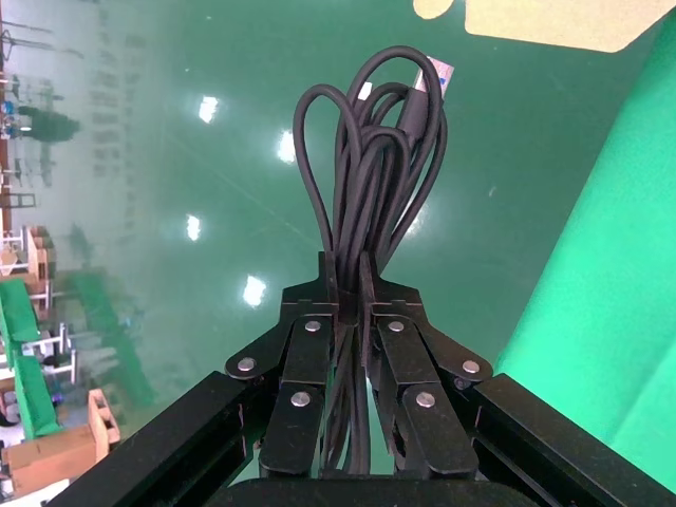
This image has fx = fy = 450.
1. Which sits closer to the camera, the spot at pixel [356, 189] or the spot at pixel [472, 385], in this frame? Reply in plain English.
The spot at pixel [472, 385], it seems.
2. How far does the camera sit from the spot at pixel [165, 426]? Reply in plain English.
Estimated at 3.3 inches.
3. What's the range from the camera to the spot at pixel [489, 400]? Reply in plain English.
The depth is 3.8 inches.
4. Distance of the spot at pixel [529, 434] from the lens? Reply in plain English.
3.5 inches from the camera.
